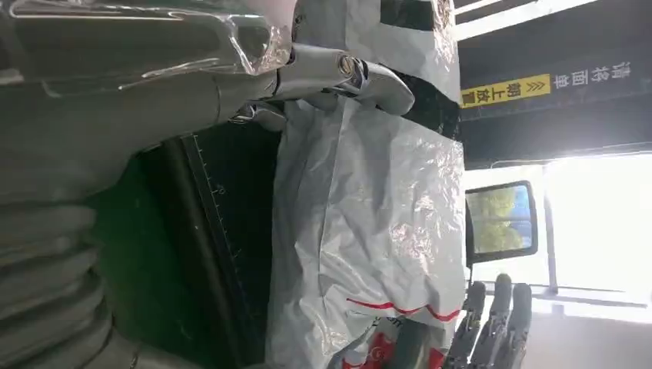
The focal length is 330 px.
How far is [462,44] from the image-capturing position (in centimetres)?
35.8

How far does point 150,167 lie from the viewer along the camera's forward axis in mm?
183
